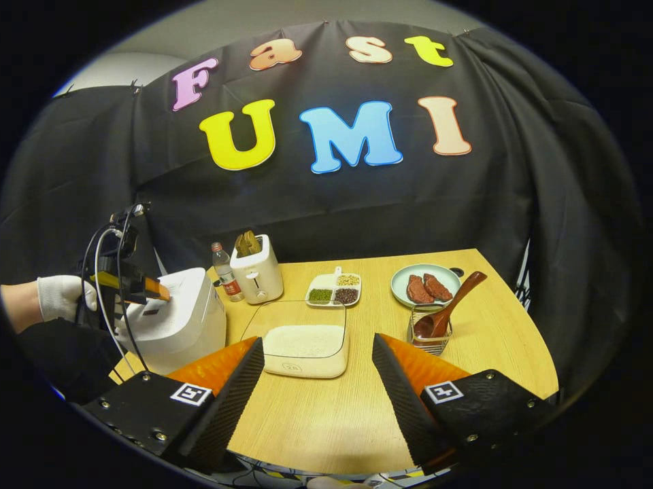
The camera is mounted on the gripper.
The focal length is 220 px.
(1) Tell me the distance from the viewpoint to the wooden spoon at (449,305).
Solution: 34.7 centimeters.
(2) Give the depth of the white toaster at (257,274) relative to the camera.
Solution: 57.6 centimeters.
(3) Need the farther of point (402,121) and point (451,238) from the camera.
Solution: Point (451,238).
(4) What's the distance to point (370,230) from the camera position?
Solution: 84.5 centimeters.
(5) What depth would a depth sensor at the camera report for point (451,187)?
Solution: 73.7 centimeters.
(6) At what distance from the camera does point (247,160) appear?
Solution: 76.1 centimeters.
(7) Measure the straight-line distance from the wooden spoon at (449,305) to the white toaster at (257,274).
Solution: 47.8 centimeters.
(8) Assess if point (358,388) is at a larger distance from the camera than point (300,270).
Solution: No.
